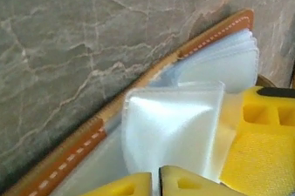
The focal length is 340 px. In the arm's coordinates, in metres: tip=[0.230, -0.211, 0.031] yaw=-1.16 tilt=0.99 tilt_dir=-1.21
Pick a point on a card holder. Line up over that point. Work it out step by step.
Card holder: at (56, 169)
Going straight down, the gripper lands at: (117, 162)
Error right in the image ≈ -0.019 m
Error up in the image ≈ 0.012 m (measured parallel to the ground, though from here the point appears below the landing spot)
Image right, in the arm's axes = (cos(yaw), sin(yaw)) = (cos(-1.16), sin(-1.16)) = (0.399, -0.917)
Image up, in the arm's axes = (-sin(yaw), cos(yaw)) = (0.917, 0.399)
Move = error right · image right + error up · image up = -0.019 · (0.399, -0.917) + 0.012 · (0.917, 0.399) = (0.003, 0.022) m
New position = tip + move = (0.230, -0.211) + (0.003, 0.022) = (0.233, -0.189) m
Length of the move = √(0.003² + 0.022²) = 0.022 m
Already lined up (within 0.02 m)? 0.022 ≥ 0.02, so no
